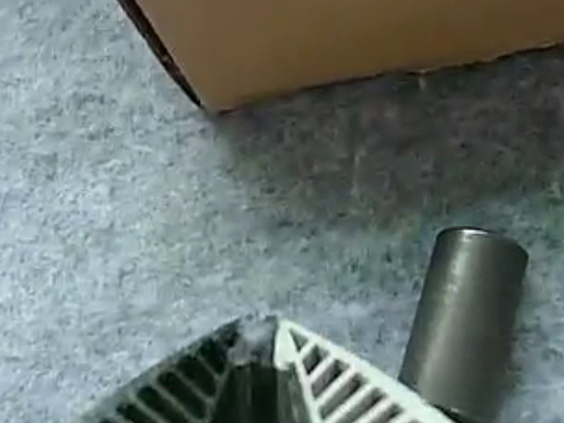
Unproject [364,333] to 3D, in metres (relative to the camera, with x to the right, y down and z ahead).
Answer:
(0.015, 0.023, 0.157)

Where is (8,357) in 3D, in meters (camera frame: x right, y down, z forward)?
(-0.054, 0.029, 0.167)

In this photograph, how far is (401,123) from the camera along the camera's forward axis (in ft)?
0.561

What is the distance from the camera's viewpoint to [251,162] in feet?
0.570

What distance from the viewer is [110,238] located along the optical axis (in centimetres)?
17.4

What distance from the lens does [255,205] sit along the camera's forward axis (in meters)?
0.170

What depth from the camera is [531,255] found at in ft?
0.516

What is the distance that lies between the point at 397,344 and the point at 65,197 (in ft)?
0.251

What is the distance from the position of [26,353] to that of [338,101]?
8.1 centimetres

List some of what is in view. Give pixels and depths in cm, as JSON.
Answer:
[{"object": "lone black sleeve", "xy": [468, 320], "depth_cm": 14.7}]

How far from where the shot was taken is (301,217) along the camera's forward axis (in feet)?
0.548

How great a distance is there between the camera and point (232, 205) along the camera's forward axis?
171 millimetres

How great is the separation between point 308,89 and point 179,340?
5.9 cm

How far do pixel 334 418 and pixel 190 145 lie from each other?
0.299 ft

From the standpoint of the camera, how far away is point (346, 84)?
7.02 inches
